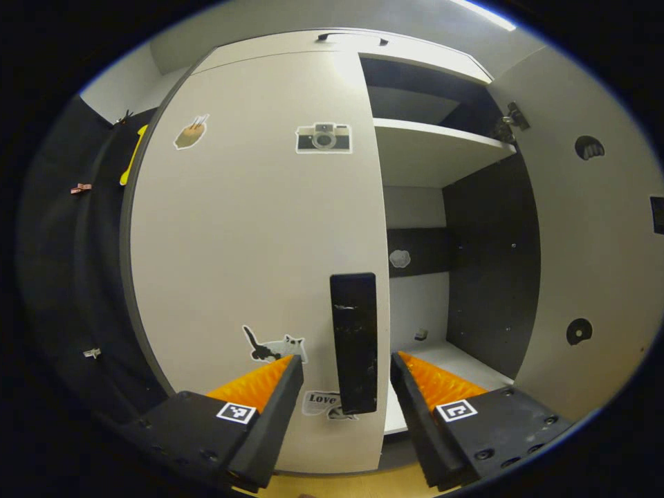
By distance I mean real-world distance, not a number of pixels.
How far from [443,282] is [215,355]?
19.75 inches

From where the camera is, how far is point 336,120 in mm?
176

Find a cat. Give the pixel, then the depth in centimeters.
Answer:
(272, 345), 17.0 centimeters

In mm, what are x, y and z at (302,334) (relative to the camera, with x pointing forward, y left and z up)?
(172, 25, -81)

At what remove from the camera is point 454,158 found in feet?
0.968

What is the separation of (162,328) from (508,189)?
50.4cm

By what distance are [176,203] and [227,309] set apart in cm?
12.1

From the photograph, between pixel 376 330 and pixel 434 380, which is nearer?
pixel 434 380

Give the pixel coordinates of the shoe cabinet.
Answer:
[428,66]

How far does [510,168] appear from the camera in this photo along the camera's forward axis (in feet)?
0.783

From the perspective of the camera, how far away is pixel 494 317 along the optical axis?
0.309 metres

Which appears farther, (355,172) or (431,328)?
(431,328)

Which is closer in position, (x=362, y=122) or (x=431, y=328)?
(x=362, y=122)

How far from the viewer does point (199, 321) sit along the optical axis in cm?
16.6

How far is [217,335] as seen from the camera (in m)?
0.167

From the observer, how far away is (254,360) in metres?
0.169

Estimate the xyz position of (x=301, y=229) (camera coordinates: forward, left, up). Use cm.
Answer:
(17.2, 2.4, 1.8)

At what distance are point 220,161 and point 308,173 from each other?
8.5 centimetres

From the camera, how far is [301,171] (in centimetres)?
17.3
